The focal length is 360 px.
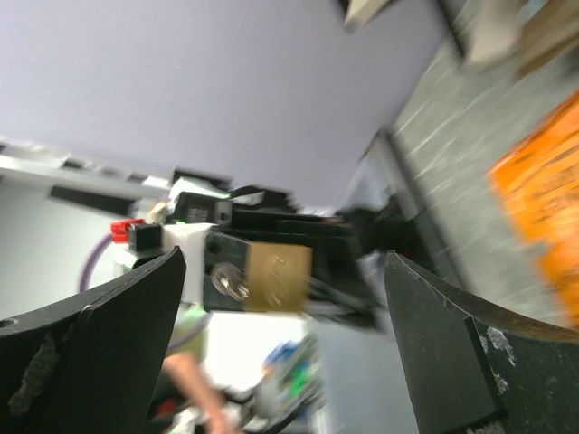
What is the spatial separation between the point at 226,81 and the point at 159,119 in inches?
7.19

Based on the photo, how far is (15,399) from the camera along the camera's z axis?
6.3 cm

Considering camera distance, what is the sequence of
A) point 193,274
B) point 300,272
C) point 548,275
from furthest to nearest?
point 548,275 → point 193,274 → point 300,272

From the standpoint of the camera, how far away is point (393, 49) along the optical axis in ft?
2.301

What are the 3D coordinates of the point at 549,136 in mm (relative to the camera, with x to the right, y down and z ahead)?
(281, -87, 389)

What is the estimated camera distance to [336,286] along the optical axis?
0.628 feet

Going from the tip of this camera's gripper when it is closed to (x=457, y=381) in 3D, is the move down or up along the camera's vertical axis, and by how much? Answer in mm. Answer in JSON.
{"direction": "down", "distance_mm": 20}

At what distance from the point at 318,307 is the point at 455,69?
58.1 cm

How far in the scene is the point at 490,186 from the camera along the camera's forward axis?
0.494 metres

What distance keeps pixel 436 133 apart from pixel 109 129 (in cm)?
70.1

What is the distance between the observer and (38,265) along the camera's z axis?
2.508 meters

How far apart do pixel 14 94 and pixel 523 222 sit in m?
0.953

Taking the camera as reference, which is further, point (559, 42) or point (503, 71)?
point (503, 71)

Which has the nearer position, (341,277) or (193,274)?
(341,277)

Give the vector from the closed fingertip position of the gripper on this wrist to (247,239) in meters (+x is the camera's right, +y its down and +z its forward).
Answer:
(-0.026, -0.003, 0.081)

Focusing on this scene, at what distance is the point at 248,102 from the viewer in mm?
771

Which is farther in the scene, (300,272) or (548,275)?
(548,275)

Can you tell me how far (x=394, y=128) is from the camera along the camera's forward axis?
2.558 feet

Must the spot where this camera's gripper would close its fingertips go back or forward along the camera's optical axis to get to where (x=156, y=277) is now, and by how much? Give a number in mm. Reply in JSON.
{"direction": "back", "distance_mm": 30}

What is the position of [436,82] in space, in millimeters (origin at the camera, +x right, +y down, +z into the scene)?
(263, -248, 661)

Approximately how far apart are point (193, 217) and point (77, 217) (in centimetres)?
292.8

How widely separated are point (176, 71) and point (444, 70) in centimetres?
51.9

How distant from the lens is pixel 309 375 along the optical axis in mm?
971

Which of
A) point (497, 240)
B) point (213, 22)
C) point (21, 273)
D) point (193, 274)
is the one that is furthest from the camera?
point (21, 273)

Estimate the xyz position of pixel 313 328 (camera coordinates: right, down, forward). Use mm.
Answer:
(49, 323, 1010)

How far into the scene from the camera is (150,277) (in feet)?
0.377

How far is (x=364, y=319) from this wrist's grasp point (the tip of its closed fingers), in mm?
59
